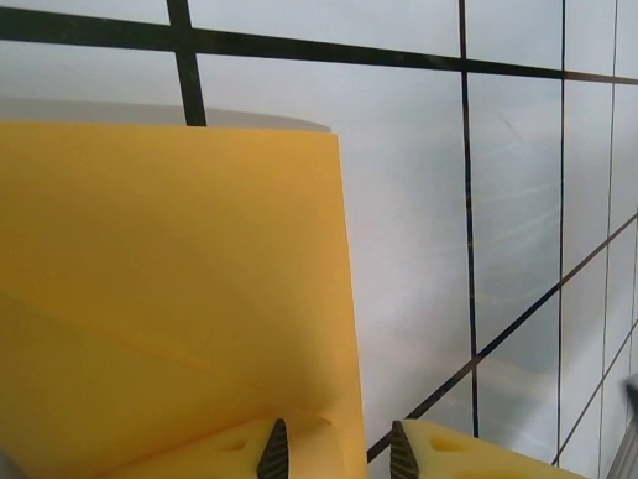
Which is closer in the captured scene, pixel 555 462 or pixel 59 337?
pixel 59 337

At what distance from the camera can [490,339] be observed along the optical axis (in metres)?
0.18

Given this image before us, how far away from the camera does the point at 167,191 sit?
77mm

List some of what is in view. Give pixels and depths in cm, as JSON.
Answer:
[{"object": "paper", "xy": [148, 260], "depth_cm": 7.5}]

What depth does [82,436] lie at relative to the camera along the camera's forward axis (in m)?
0.07

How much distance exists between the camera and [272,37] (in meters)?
0.10

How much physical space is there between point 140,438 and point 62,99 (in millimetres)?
52

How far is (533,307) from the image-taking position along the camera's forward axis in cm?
21.5

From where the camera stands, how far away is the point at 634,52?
13.10 inches

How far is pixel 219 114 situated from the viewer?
0.09 m

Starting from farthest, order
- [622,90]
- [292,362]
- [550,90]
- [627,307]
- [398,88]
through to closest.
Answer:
[627,307] → [622,90] → [550,90] → [398,88] → [292,362]

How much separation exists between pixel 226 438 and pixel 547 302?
193 millimetres

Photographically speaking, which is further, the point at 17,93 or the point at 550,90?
the point at 550,90

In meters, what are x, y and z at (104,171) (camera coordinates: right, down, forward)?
(-0.030, -0.010, 0.070)

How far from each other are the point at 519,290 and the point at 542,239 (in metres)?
0.03

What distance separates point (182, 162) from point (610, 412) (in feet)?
1.33

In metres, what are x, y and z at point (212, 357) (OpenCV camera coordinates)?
(-0.019, 0.021, 0.085)

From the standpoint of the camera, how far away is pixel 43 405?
0.219 ft
